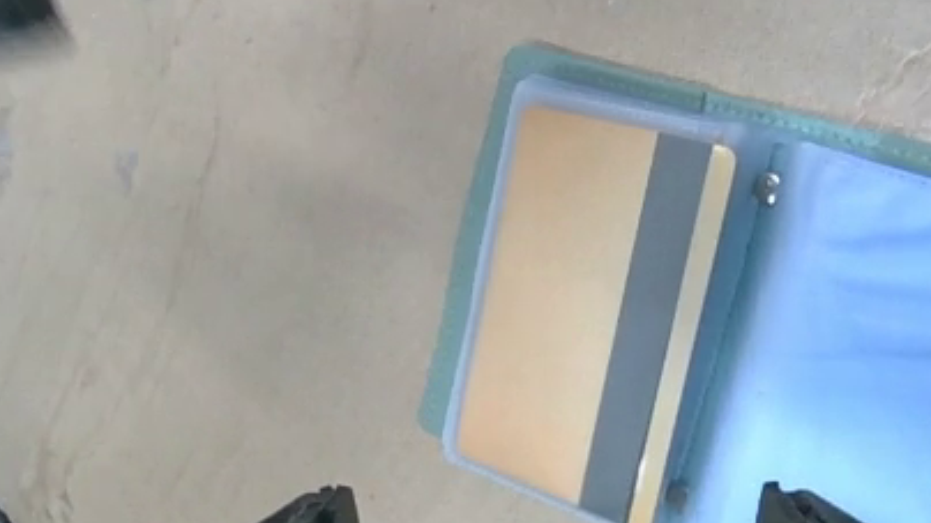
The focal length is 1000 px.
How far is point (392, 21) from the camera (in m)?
0.287
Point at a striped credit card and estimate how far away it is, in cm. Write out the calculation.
Position in the image: (611, 190)
Edges: (546, 491), (630, 125)
Size in pixels = sqrt((630 - 546)^2 + (491 - 125)^2) = 376 px
Real size ≈ 8.4 cm
Distance from the camera = focal length * real size / size in pixels = 1000 * 8.4 / 376 = 22.3 cm
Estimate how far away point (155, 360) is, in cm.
36.6
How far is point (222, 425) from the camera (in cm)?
34.1
